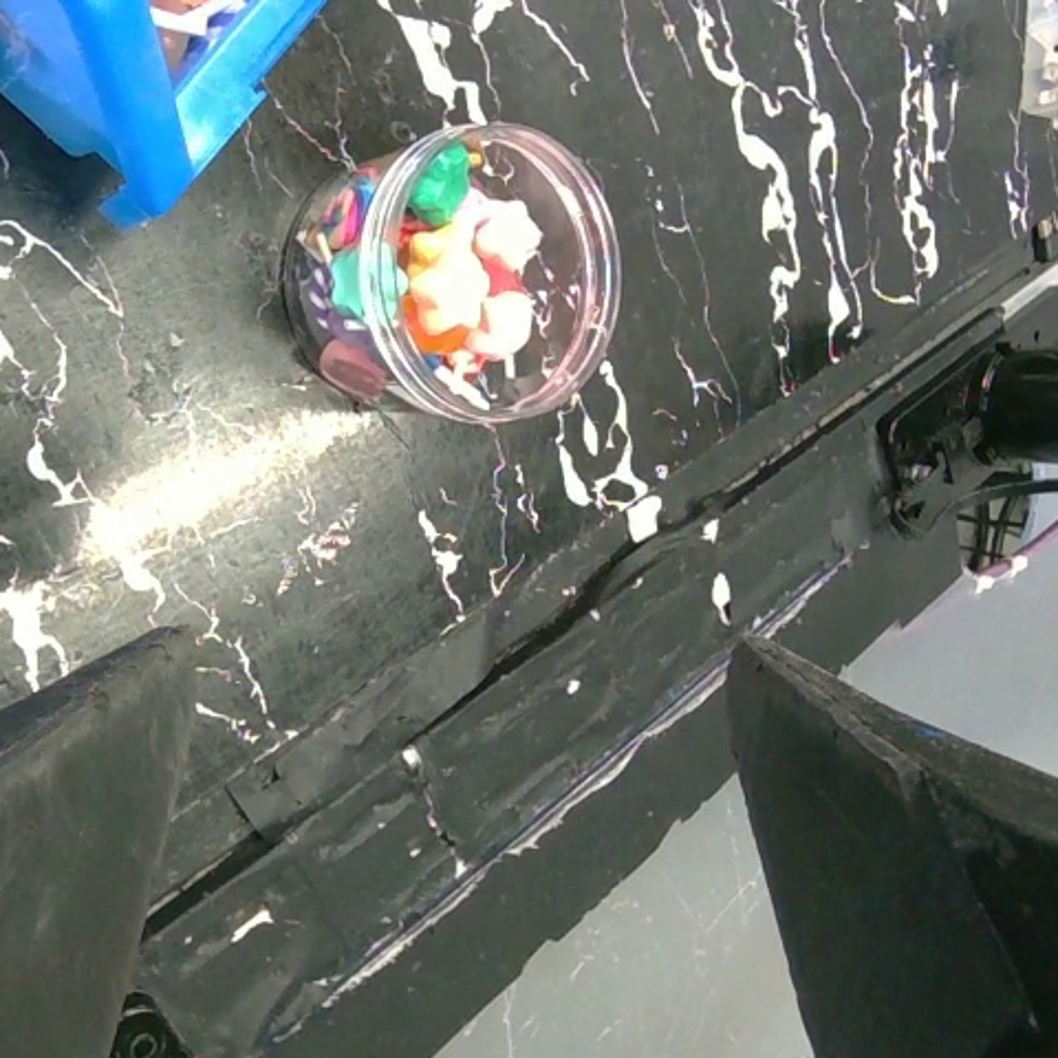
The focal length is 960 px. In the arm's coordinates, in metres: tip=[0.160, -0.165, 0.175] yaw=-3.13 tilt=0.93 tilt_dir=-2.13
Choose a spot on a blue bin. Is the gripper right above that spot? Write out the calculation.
Blue bin: pixel (168, 120)
Going straight down, the gripper lands at: (143, 537)
Error right in the picture ~ -0.015 m (measured in the arm's xy plane; from this camera angle, the point appears right of the landing spot)
Error up in the picture ~ 0.096 m
Picture right, in the arm's axes = (cos(yaw), sin(yaw)) = (cos(-3.13), sin(-3.13)) = (-1.000, -0.012)
Picture up, in the arm's axes = (-sin(yaw), cos(yaw)) = (0.012, -1.000)
Move = error right * picture right + error up * picture up = -0.015 * (-1.000, -0.012) + 0.096 * (0.012, -1.000) = (0.016, -0.096) m
New position = tip + move = (0.160, -0.165) + (0.016, -0.096) = (0.176, -0.261) m
Distance to move = sqrt(0.016**2 + (-0.096)**2) = 0.097 m
Lined up (within 0.02 m)? 0.097 >= 0.02, so no
